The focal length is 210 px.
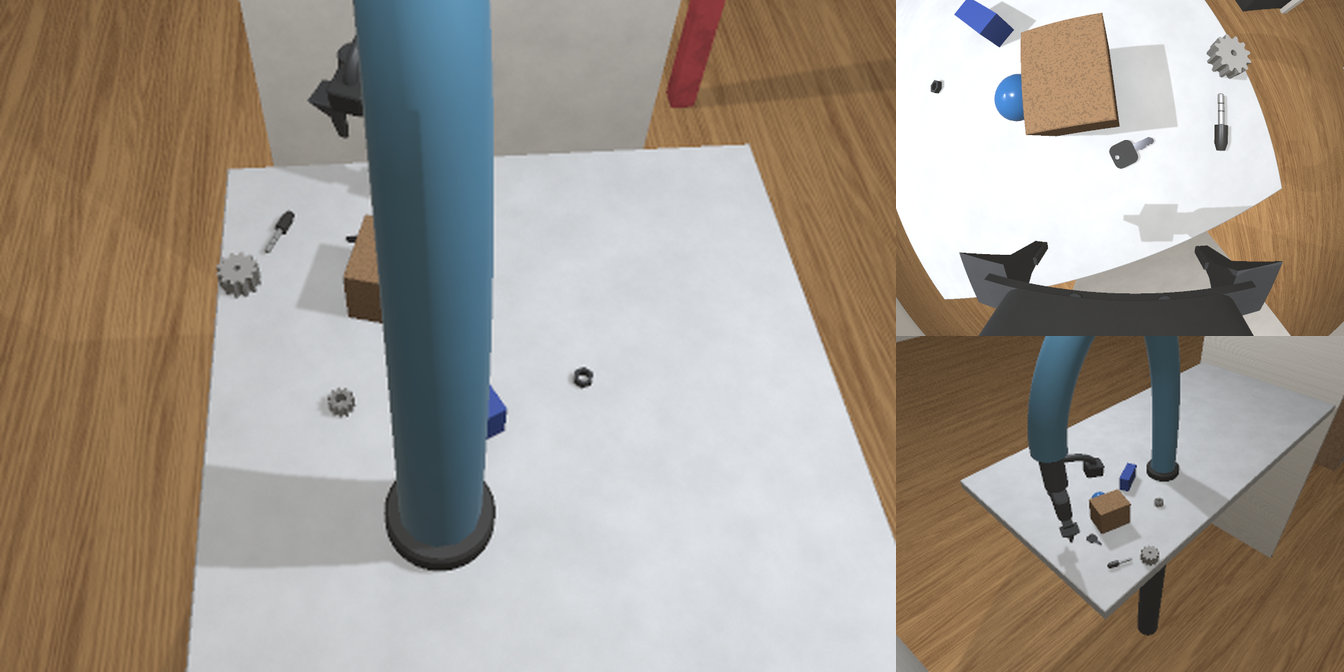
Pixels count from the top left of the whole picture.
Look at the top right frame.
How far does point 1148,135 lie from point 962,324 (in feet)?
9.116

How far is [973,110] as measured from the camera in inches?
7.19

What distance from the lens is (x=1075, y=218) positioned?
7.65 inches

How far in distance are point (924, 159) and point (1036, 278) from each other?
0.223 meters

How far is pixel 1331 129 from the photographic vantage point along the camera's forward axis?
0.963 m

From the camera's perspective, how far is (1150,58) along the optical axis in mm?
172

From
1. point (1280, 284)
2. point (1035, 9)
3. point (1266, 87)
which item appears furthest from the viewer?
point (1280, 284)

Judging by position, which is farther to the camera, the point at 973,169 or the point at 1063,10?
the point at 973,169

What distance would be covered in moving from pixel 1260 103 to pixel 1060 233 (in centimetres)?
126.3

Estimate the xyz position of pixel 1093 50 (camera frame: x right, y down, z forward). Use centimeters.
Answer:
(-1.7, -7.3, 11.4)

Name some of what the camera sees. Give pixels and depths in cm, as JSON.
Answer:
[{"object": "nut", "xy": [935, 87], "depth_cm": 17.6}, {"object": "ball", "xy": [1010, 98], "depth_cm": 14.0}, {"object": "plug", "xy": [1221, 127], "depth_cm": 16.7}, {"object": "box", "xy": [1067, 77], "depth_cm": 11.7}, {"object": "block", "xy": [984, 22], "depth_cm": 13.3}, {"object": "key", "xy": [1127, 151], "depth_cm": 18.2}]

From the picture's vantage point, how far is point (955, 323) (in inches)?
52.87

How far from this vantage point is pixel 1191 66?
17.2cm

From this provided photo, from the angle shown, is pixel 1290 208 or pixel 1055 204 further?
pixel 1290 208

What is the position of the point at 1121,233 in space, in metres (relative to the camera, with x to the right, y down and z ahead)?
(0.002, 0.065, 0.195)

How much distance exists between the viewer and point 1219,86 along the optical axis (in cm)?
17.3

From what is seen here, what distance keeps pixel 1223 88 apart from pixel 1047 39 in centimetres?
16.1

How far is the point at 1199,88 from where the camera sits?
6.87 inches
